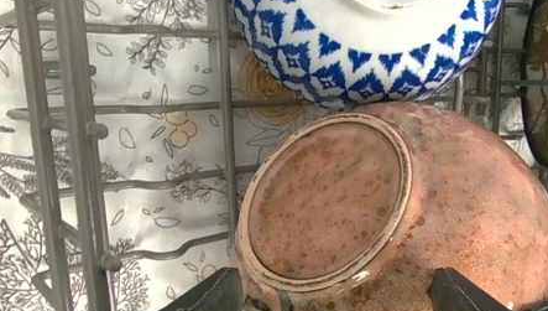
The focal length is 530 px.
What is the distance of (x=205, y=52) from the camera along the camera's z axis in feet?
0.77

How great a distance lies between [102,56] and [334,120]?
93 millimetres

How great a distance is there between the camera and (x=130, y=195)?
0.22m

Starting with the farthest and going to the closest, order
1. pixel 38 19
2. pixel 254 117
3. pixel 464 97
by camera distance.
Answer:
pixel 464 97
pixel 254 117
pixel 38 19

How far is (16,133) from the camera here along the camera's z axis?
0.655ft

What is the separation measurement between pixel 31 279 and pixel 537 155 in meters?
0.29

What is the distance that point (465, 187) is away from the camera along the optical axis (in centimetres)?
15.8

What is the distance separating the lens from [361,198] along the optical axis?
0.527ft

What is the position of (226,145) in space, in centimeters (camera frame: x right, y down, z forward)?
(-2.0, -0.4, 24.2)

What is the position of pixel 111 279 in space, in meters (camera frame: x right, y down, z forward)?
(-0.065, 0.050, 0.221)

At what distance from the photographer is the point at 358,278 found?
150mm

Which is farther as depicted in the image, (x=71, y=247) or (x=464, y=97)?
(x=464, y=97)

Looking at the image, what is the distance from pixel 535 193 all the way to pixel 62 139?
0.17 metres

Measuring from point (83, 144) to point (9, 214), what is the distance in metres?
0.04

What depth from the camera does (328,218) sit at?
0.536 ft

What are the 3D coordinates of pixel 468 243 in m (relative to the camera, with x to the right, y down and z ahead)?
(0.058, 0.026, 0.151)

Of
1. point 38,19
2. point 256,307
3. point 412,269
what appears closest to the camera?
point 412,269

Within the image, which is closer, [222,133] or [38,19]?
[38,19]

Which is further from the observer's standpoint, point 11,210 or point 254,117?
point 254,117

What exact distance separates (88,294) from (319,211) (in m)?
0.11

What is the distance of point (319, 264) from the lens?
158 mm

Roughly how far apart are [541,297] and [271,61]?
0.415 ft

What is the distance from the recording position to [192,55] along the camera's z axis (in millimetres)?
232
